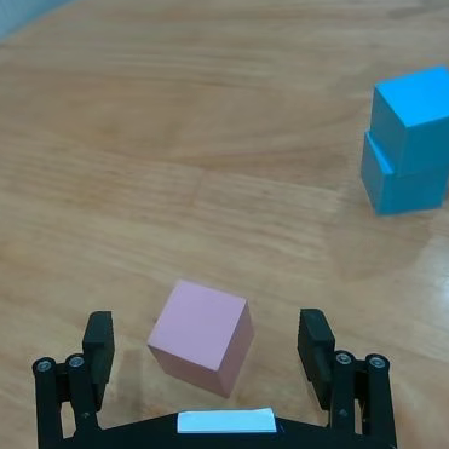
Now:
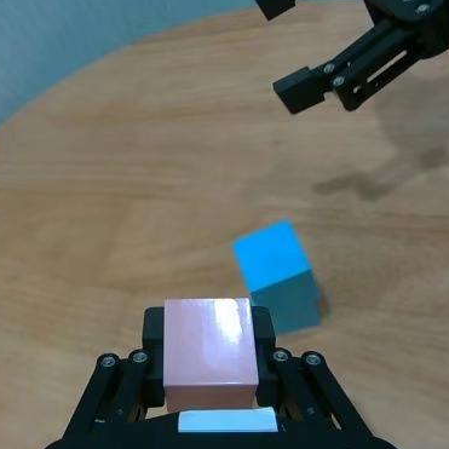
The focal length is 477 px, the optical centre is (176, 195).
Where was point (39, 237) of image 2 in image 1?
[89, 114]
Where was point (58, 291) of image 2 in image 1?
[114, 163]
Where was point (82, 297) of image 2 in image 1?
[145, 170]
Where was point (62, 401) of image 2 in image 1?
[121, 267]
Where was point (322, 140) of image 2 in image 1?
[424, 47]
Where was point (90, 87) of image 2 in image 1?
out of view
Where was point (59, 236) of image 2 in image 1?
[114, 114]
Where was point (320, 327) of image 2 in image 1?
[440, 209]
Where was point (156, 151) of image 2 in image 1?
[230, 46]
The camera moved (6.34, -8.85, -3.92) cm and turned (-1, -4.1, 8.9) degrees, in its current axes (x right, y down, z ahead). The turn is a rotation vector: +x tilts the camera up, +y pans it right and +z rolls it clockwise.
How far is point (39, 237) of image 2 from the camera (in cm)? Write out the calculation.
Match in image 1: (89, 114)
Lens distortion: small
Corrected for the turn = (89, 114) rotated by (1, 4.1, -8.9) degrees = (112, 118)
Parallax in y = 118 − 237 = -119 px
Pixels from centre = 118 − 195 = -77 px
Depth = (focal length × move down − pixels from centre × move ahead) ÷ parallax = (477 × (-8.85) − (-77) × (-3.92)) ÷ (-119) = (-4221.45 − 301.84) ÷ (-119) = -4523.29 ÷ (-119) = 38.0 cm
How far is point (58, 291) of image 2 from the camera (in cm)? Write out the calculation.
Match in image 1: (114, 163)
Lens distortion: small
Corrected for the turn = (114, 163) rotated by (1, 4.1, -8.9) degrees = (143, 162)
Parallax in y = 162 − 291 = -129 px
Pixels from centre = 162 − 195 = -33 px
Depth = (focal length × move down − pixels from centre × move ahead) ÷ parallax = (477 × (-8.85) − (-33) × (-3.92)) ÷ (-129) = (-4221.45 − 129.36) ÷ (-129) = -4350.81 ÷ (-129) = 33.7 cm
